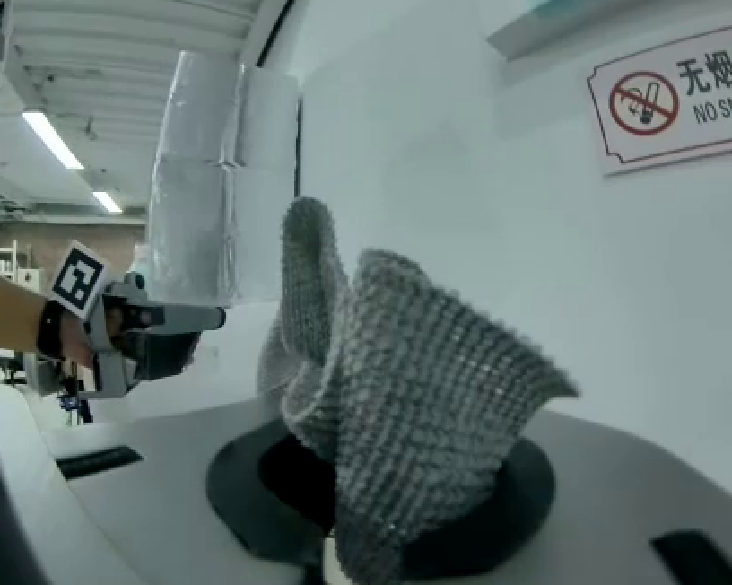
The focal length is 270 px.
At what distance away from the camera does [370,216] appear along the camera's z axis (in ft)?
1.540

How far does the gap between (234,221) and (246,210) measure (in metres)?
0.042

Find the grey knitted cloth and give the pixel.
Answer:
(417, 399)

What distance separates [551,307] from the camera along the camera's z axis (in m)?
0.244

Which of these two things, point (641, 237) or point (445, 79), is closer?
point (641, 237)

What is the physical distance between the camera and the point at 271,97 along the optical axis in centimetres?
64.2

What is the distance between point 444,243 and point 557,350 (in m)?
0.191

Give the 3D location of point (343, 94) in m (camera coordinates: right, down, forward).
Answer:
(-0.062, -0.453, 0.518)

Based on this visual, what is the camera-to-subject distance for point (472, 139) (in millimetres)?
289

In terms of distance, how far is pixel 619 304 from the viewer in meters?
0.188

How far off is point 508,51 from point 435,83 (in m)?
0.132

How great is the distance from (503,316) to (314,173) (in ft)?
1.839

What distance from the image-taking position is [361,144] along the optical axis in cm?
47.6

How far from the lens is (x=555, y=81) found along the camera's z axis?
191 millimetres

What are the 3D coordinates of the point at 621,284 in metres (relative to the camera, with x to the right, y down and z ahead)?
(0.227, 0.005, 0.185)

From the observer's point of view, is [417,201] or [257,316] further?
[257,316]

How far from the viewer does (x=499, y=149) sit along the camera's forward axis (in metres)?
0.264

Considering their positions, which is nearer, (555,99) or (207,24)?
(555,99)
